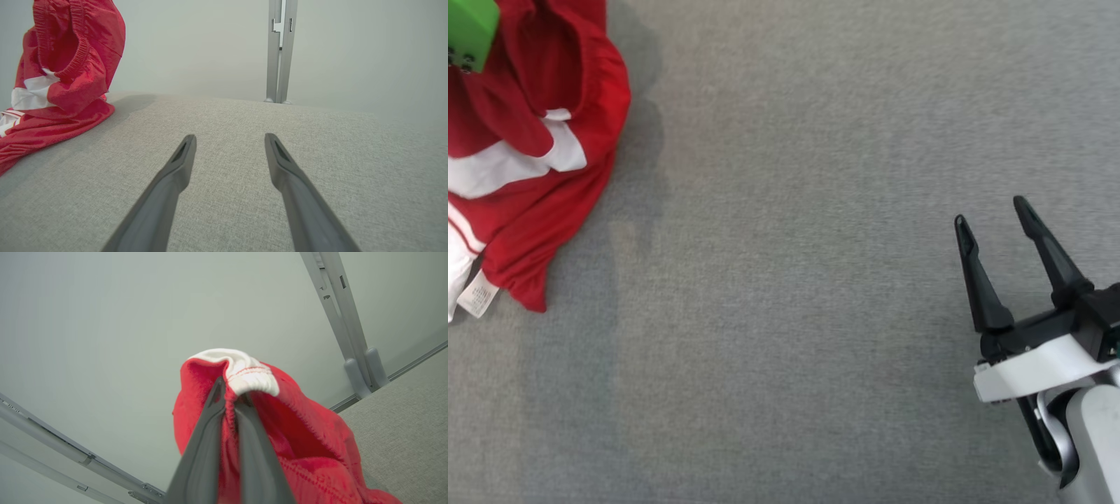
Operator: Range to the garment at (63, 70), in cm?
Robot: Approx. 26.1 centimetres
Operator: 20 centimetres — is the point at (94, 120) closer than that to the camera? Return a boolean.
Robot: False
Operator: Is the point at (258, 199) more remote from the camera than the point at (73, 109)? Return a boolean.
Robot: False
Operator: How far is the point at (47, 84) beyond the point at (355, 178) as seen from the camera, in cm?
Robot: Approx. 8.4 centimetres
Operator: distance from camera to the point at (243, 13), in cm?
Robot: Approx. 54.8 centimetres
